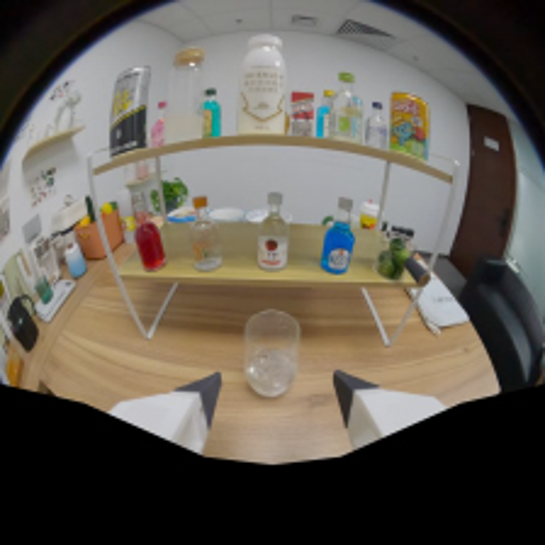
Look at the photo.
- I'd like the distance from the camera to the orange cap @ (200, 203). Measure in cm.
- About 23.5cm
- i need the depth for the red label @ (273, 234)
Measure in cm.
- About 25.0cm
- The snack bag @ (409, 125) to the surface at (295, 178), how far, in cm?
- About 185.9cm
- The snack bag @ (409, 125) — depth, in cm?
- About 15.4cm
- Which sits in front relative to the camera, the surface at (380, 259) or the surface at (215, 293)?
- The surface at (380, 259)
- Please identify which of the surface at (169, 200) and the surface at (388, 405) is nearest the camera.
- The surface at (388, 405)
